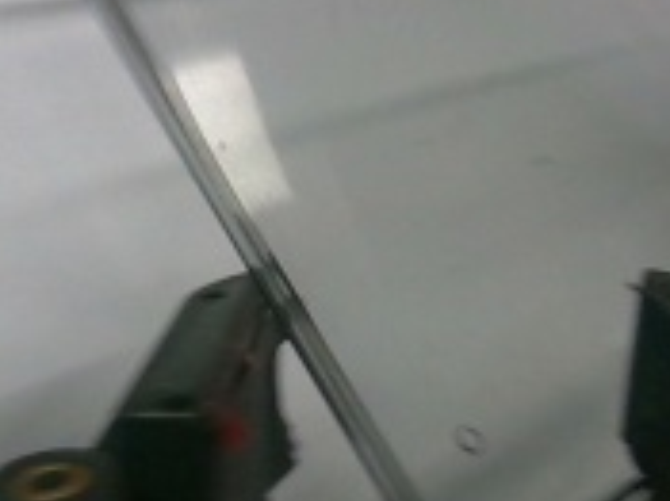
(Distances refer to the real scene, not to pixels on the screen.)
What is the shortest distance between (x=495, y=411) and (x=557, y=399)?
1.6cm

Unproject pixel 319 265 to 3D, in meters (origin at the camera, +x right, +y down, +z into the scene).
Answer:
(-0.003, 0.003, 0.160)

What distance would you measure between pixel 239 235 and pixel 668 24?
18.7 centimetres

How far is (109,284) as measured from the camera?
5.67 inches

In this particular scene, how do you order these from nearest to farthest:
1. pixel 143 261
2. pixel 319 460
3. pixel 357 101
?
pixel 319 460, pixel 143 261, pixel 357 101

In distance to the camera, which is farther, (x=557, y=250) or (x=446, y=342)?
(x=557, y=250)

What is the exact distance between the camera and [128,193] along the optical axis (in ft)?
0.518

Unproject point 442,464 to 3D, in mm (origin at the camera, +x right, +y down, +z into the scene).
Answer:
(18, 35, 134)

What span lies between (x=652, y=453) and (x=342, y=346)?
6.8 cm

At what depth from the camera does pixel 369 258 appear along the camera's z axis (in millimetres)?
166

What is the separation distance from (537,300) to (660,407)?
8.8cm

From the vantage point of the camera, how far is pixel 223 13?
20.0 centimetres

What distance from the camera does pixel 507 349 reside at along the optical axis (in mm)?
162

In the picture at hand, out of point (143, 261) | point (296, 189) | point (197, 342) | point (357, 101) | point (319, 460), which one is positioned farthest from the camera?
point (357, 101)

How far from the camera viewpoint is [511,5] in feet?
0.807

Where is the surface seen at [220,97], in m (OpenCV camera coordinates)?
(-0.024, -0.032, 0.181)

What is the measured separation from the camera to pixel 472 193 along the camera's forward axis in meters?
0.187

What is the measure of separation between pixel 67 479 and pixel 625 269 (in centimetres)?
15.0

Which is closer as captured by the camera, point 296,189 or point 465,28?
point 296,189

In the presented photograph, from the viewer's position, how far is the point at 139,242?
151mm

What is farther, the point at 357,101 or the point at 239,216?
the point at 357,101

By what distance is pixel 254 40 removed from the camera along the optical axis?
0.646 feet

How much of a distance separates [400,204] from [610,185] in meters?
0.063
